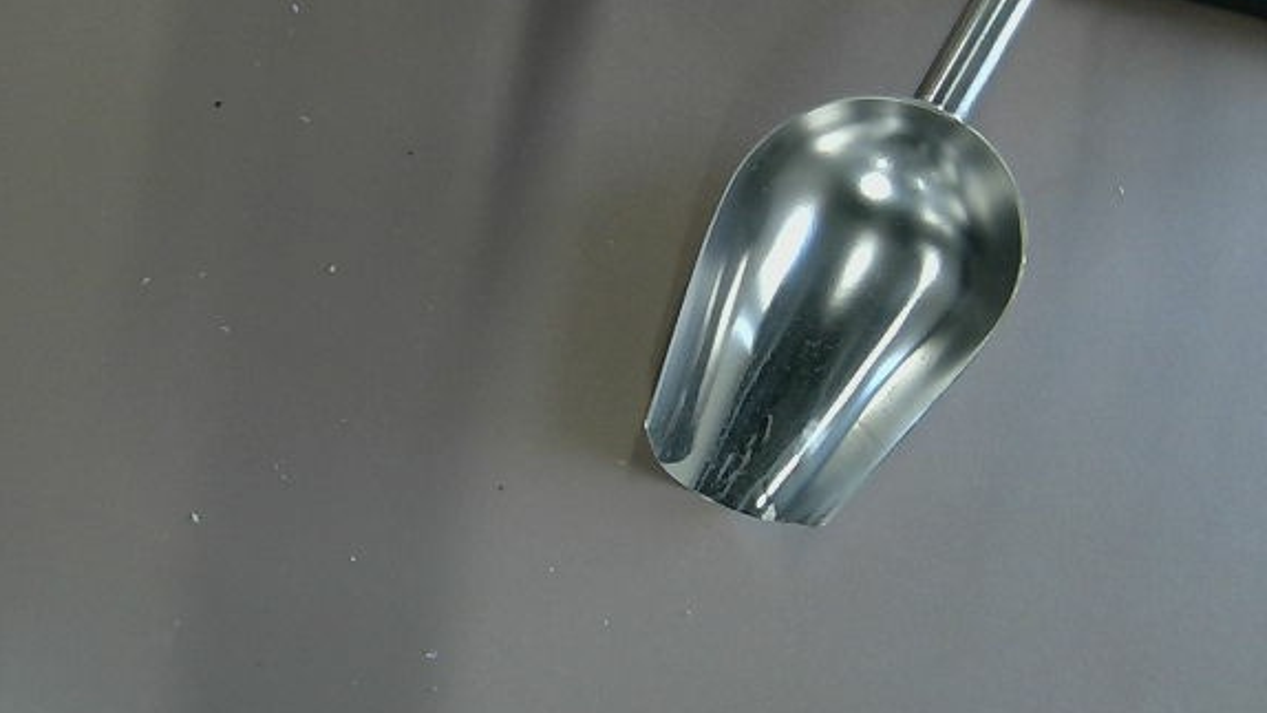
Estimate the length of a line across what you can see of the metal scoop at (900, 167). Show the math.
True span ≈ 7.9 cm
Endpoints: (813, 109), (1024, 250)
Span in the image = √((1024 − 813)² + (250 − 109)²) = 254 px
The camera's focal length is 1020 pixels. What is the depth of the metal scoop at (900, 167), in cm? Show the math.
Distance from the camera = focal length × true span / span in the image = 1020 × 7.9 / 254 = 31.7 cm
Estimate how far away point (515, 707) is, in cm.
35.7
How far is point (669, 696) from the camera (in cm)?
35.8
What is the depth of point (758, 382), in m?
0.34
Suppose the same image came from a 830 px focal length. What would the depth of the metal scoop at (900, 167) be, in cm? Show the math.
Distance from the camera = focal length × true span / span in the image = 830 × 7.9 / 254 = 25.8 cm
